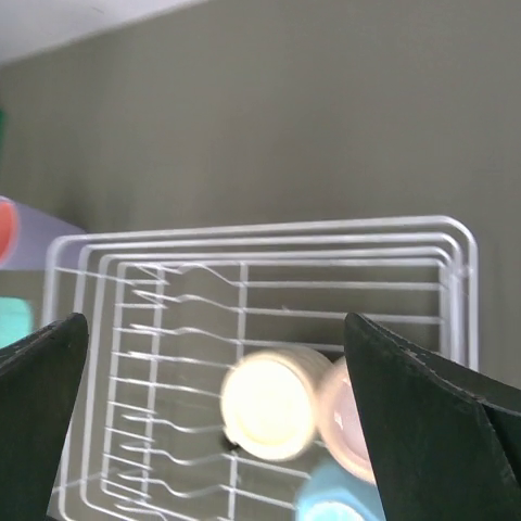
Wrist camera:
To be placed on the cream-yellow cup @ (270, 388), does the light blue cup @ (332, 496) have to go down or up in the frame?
Up.
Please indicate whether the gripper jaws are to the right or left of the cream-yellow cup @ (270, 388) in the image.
Left.
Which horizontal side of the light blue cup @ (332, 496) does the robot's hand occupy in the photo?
Left.
